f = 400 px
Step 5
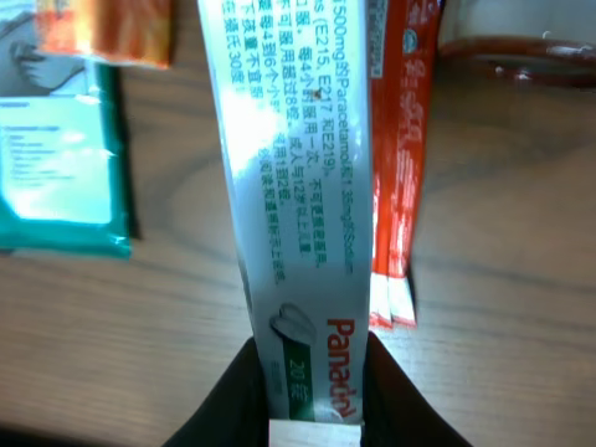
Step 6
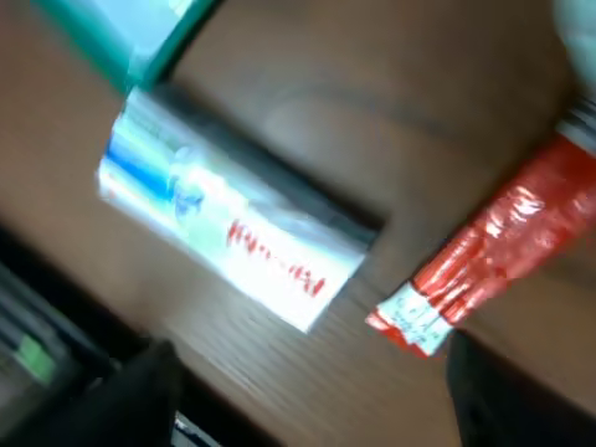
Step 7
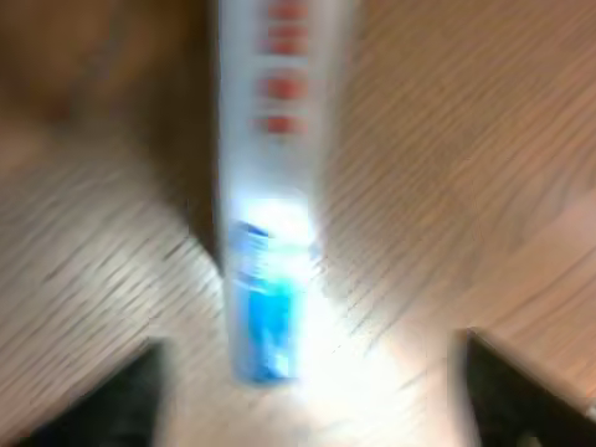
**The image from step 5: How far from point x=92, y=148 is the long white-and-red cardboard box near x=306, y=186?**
169 mm

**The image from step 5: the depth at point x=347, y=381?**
79 mm

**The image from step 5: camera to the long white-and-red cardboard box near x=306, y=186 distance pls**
63 mm

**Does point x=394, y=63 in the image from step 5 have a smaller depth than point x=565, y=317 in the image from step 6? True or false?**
True

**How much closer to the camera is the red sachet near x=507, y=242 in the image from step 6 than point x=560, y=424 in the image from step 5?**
39 mm

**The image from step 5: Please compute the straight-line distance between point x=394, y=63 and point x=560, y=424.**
183 mm

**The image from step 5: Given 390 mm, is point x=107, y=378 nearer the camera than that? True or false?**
True

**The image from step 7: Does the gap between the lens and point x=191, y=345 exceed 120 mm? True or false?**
True

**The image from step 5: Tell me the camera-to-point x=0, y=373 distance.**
262 mm

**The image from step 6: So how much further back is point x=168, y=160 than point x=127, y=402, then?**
112 mm

